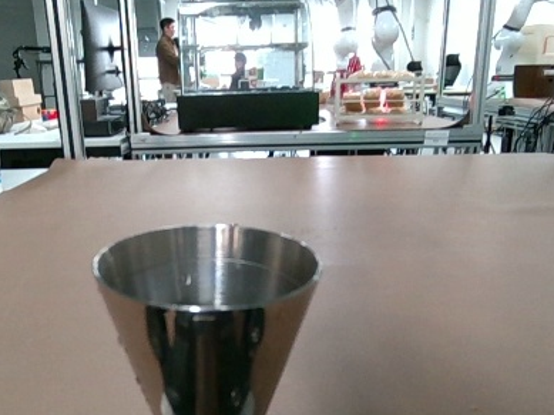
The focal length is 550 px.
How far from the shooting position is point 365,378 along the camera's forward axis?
34.8cm

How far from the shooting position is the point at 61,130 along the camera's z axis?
1.249 m

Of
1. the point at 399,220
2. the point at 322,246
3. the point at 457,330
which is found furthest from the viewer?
the point at 399,220

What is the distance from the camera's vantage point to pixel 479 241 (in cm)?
64.1

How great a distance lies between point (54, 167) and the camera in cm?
119.7

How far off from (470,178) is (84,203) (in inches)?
26.31

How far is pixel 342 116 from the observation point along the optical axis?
212.7cm

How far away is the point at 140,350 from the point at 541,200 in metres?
0.853

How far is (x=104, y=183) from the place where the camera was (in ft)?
3.345

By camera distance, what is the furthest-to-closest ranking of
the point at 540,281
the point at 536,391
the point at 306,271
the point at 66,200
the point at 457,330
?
the point at 66,200 → the point at 540,281 → the point at 457,330 → the point at 536,391 → the point at 306,271

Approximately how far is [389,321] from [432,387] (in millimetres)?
97

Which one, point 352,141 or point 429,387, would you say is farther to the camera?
point 352,141

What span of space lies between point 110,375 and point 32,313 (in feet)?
0.464

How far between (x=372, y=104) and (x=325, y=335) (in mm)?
1833

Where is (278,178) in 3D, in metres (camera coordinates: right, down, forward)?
(0.001, -0.051, 1.042)

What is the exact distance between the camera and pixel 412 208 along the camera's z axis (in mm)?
801

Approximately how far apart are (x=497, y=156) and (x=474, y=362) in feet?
3.275

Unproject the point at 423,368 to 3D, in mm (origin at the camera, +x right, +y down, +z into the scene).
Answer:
(97, 107, 361)

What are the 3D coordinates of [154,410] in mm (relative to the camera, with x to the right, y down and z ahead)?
(-25, 41, 107)

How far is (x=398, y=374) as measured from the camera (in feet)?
1.163

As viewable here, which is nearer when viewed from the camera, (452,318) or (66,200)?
(452,318)

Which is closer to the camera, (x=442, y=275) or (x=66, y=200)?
(x=442, y=275)

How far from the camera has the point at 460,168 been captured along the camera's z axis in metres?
1.118
